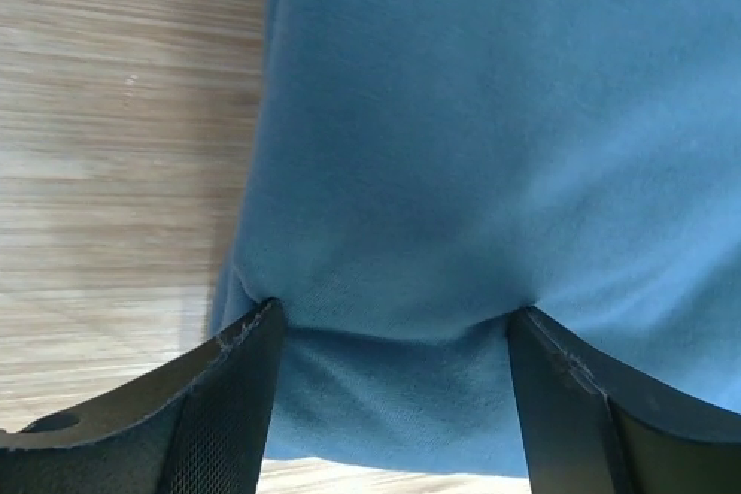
> How far are the pincers' tips from the shirt @ (x=559, y=108)?
Roughly 0.064 metres
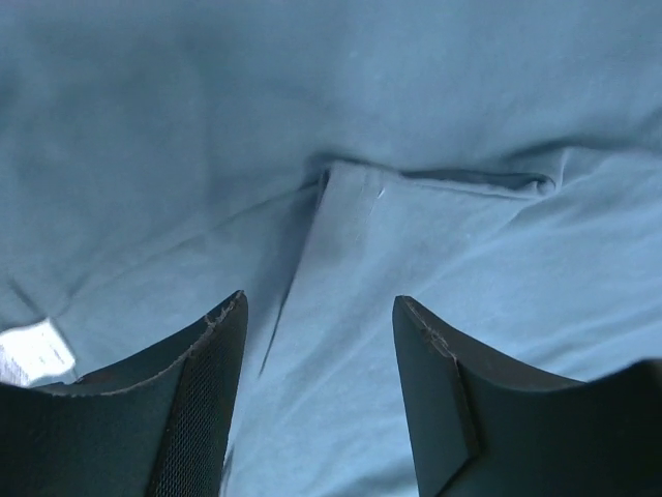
> How far are the pincers' tips from the label @ (x=31, y=353)?
Roughly 0.125 metres
